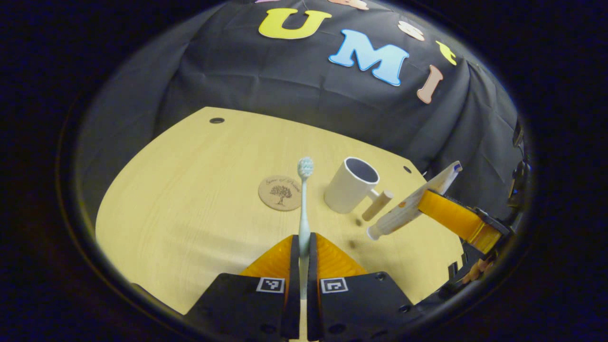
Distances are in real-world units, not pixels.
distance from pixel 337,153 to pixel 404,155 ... 62 cm
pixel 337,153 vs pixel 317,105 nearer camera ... Pixel 337,153
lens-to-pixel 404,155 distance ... 83 cm
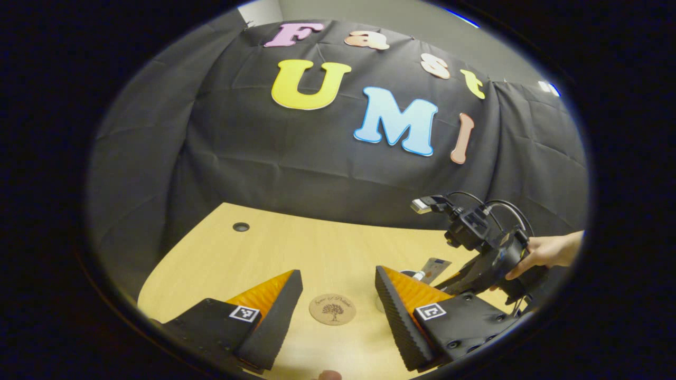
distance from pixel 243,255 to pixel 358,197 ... 57 cm
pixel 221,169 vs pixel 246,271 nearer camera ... Pixel 246,271
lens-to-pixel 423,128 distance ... 70 cm
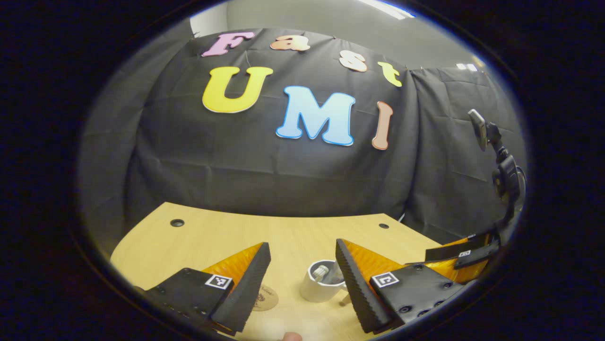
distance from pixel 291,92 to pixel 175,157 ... 70 cm
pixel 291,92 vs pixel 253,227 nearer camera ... Pixel 253,227
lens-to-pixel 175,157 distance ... 55 cm
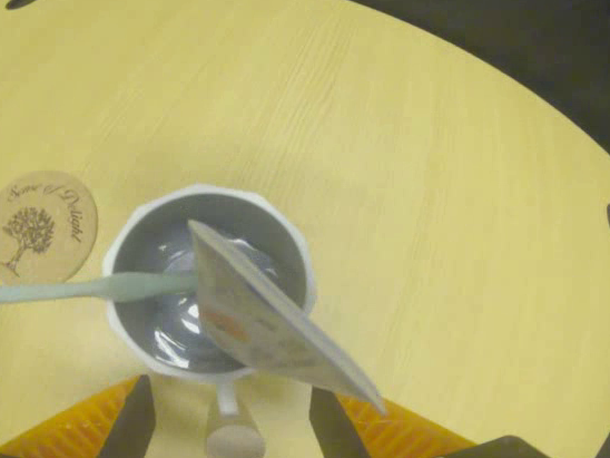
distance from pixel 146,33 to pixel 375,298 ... 34 cm
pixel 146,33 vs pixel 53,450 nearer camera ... Pixel 53,450
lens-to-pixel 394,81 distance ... 32 cm
